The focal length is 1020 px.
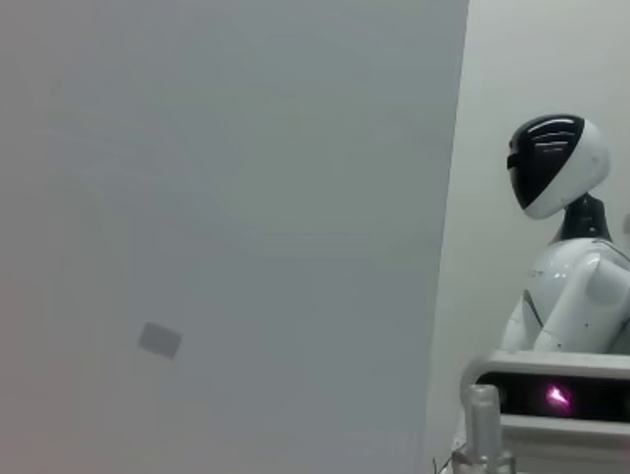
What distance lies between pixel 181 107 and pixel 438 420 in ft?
6.645

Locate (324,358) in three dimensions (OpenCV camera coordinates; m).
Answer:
(0.007, 0.091, 0.773)

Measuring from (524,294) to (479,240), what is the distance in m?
0.579

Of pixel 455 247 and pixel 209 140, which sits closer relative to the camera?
pixel 209 140

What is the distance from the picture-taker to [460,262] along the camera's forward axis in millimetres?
2695

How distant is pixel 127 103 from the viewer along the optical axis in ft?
2.571

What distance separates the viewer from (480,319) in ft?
8.804

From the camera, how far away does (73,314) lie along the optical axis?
2.569ft

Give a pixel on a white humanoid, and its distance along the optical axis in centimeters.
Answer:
(563, 255), 199.6 centimeters

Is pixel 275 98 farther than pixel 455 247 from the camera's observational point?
No

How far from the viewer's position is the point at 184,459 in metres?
0.776

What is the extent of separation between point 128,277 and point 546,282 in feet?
4.450

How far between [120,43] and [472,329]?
201.6 cm

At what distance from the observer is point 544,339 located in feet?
6.228

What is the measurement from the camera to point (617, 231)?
7.894 feet

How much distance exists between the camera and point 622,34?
271.5cm

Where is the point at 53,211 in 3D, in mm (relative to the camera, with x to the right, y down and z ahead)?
(-203, -19, 785)
